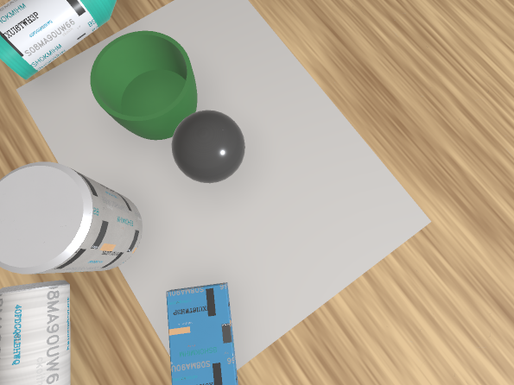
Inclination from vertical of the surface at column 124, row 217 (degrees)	0
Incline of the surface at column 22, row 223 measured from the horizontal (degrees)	0
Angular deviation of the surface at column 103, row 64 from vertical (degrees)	2
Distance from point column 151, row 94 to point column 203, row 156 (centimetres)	12.1
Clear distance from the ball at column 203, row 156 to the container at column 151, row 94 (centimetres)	0.6
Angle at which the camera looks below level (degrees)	78
